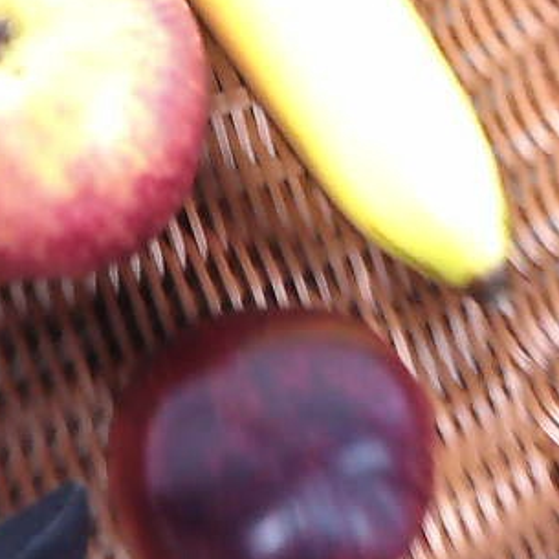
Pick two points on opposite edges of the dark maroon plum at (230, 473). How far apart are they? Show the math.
Physical span ≈ 5.8 cm
Opposite edges: (117, 512), (428, 408)
Apparent span = √((428 - 117)² + (512 - 408)²) = 328 px
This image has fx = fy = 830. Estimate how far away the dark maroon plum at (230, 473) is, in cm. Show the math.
Depth = focal length × physical span / apparent span = 830 × 5.8 / 328 = 14.7 cm
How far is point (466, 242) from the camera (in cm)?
16.9
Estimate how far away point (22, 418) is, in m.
0.184
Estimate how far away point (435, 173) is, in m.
0.165
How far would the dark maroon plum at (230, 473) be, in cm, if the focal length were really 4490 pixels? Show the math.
Depth = focal length × physical span / apparent span = 4490 × 5.8 / 328 = 79.4 cm
